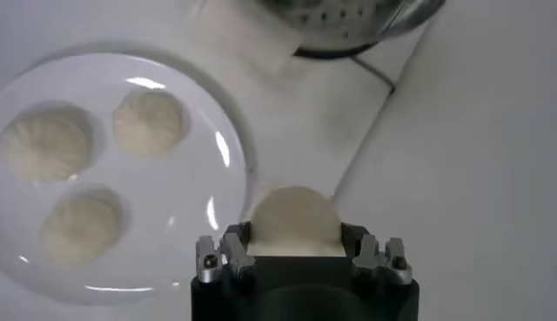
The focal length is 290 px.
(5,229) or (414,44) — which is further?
(414,44)

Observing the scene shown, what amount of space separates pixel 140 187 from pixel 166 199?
0.040 meters

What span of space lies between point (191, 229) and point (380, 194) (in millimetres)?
314

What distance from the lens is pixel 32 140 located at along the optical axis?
1.144 ft

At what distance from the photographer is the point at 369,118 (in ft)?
1.775

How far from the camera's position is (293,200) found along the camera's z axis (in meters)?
0.239

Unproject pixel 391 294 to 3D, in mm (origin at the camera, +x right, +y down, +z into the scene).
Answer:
(55, 66, 142)

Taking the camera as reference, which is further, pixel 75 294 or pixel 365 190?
pixel 365 190

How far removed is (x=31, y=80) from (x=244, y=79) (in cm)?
26.4

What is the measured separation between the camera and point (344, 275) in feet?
0.487

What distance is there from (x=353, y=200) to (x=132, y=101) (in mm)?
373

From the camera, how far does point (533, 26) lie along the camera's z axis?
44.7 cm

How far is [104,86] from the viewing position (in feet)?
1.190

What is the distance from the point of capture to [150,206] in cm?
41.1

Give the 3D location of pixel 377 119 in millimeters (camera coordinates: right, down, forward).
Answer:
(170, -74, 506)

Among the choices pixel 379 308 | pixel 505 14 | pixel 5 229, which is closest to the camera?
pixel 379 308

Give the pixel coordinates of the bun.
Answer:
(293,218)

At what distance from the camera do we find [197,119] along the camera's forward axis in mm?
409
